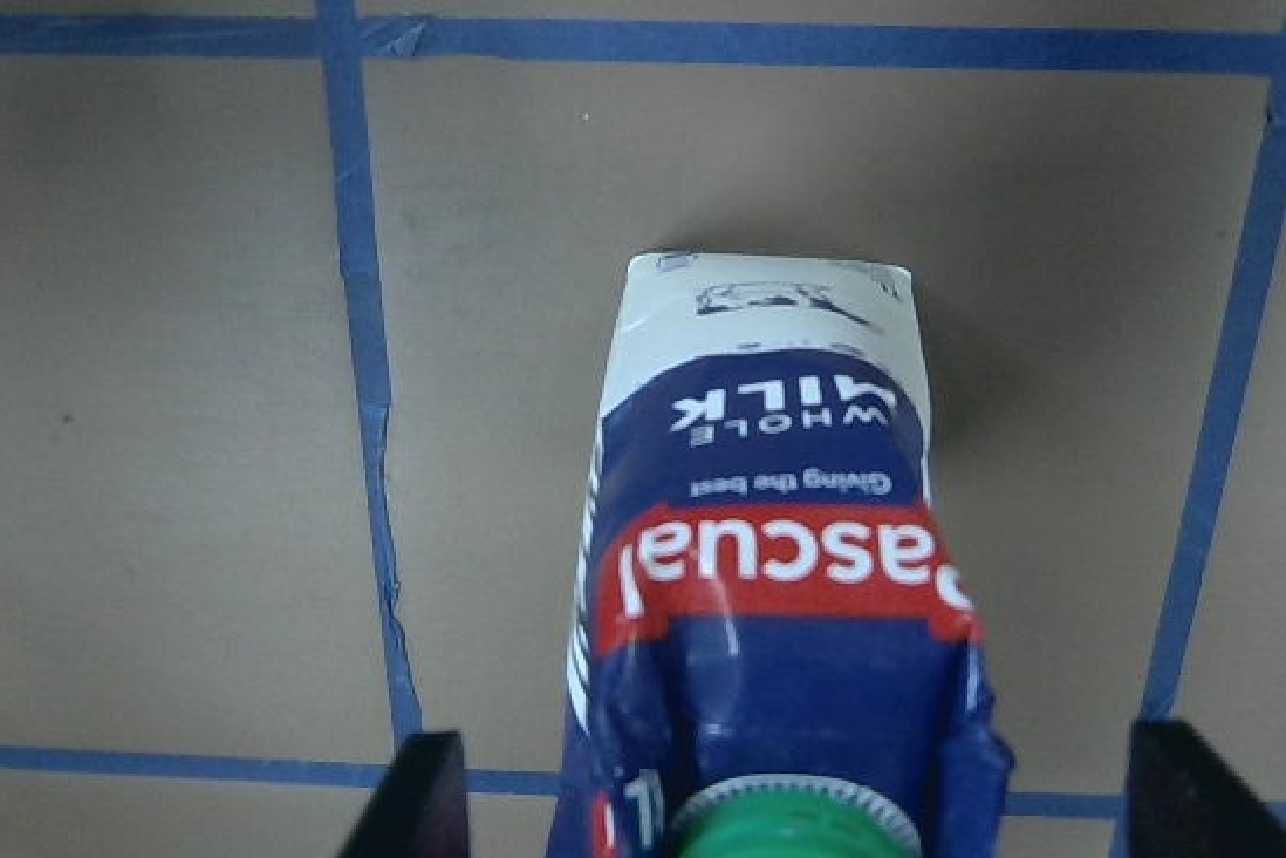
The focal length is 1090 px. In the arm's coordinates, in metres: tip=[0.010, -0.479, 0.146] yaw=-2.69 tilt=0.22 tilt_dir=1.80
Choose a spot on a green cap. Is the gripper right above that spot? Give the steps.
Green cap: pixel (792, 854)
Going straight down, the gripper lands at: (778, 389)
Offset right in the picture: about -0.001 m
Offset up in the picture: about 0.016 m, ignoring height (the point only appears below the landing spot because of the viewpoint)
Picture right, in the arm's axes = (cos(yaw), sin(yaw)) = (cos(-2.69), sin(-2.69)) = (-0.900, -0.436)
Picture up, in the arm's axes = (-sin(yaw), cos(yaw)) = (0.436, -0.900)
Move = offset right * picture right + offset up * picture up = -0.001 * (-0.900, -0.436) + 0.016 * (0.436, -0.900) = (0.008, -0.014) m
New position = tip + move = (0.010, -0.479) + (0.008, -0.014) = (0.018, -0.493) m
Length of the move = sqrt(0.008^2 + (-0.014)^2) = 0.016 m
Lined up (within 0.02 m)? 0.016 < 0.02, so yes
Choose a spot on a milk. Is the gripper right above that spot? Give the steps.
Milk: pixel (764, 498)
Going straight down, the gripper lands at: (778, 389)
Offset right in the picture: about -0.004 m
Offset up in the picture: about 0.043 m, ignoring height (the point only appears below the landing spot because of the viewpoint)
Picture right, in the arm's axes = (cos(yaw), sin(yaw)) = (cos(-2.69), sin(-2.69)) = (-0.900, -0.436)
Picture up, in the arm's axes = (-sin(yaw), cos(yaw)) = (0.436, -0.900)
Move = offset right * picture right + offset up * picture up = -0.004 * (-0.900, -0.436) + 0.043 * (0.436, -0.900) = (0.022, -0.037) m
New position = tip + move = (0.010, -0.479) + (0.022, -0.037) = (0.032, -0.516) m
Length of the move = sqrt(0.022^2 + (-0.037)^2) = 0.043 m
Lined up (within 0.02 m)? 0.043 >= 0.02, so no
